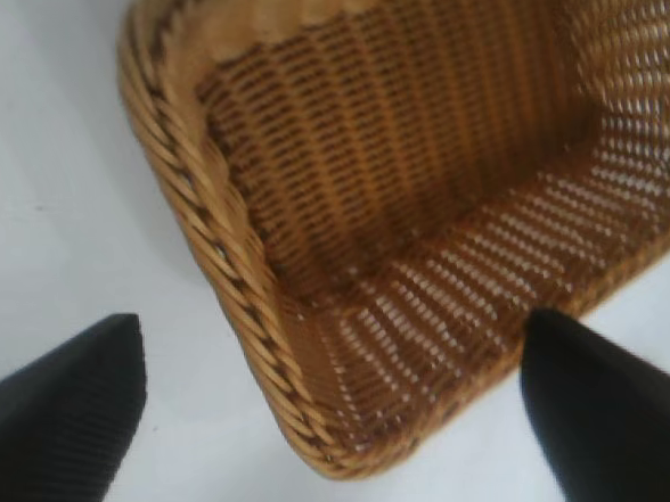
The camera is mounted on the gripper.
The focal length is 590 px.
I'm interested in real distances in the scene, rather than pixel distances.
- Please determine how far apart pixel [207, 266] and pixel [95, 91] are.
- 11.0 cm.
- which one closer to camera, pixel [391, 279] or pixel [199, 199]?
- Pixel [199, 199].
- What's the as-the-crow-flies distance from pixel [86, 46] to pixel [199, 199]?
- 11.0 cm.
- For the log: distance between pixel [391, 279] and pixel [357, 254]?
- 2.3 cm.
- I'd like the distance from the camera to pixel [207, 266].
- 18.1 cm.
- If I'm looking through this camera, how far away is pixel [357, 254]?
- 29.5 cm.
